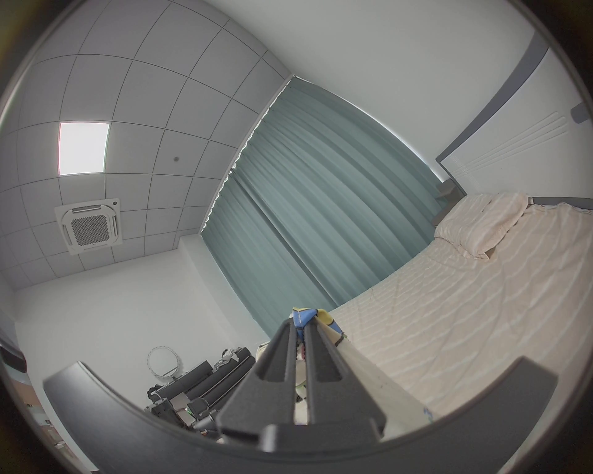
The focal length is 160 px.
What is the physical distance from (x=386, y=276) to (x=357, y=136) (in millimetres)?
1493

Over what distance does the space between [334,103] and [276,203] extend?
141.7cm

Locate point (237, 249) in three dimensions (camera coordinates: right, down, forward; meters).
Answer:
(-0.987, 0.202, 2.585)

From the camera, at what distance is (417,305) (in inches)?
24.41

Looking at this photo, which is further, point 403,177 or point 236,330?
point 236,330

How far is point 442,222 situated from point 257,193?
210.6 centimetres

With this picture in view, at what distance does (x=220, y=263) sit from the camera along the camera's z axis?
9.531 feet

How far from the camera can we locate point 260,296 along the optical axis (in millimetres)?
2506

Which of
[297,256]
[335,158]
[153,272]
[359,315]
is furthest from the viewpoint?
[153,272]

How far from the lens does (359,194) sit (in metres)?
1.55

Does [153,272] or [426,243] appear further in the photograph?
[153,272]

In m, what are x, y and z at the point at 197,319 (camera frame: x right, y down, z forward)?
(-1.742, 1.447, 2.356)

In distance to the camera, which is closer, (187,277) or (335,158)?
(335,158)

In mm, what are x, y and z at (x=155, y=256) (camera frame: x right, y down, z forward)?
(-2774, 383, 2506)

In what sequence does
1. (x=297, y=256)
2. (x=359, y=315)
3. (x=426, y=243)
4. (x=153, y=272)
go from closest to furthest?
1. (x=359, y=315)
2. (x=426, y=243)
3. (x=297, y=256)
4. (x=153, y=272)

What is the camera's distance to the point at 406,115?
81.3 centimetres

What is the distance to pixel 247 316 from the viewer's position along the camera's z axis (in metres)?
2.62

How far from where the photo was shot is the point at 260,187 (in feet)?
7.01

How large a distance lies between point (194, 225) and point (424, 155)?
3.65m

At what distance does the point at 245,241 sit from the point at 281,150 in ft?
4.76

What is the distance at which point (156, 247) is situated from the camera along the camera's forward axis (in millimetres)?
2449

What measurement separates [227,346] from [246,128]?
11.659 feet

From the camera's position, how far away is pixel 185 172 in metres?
1.85
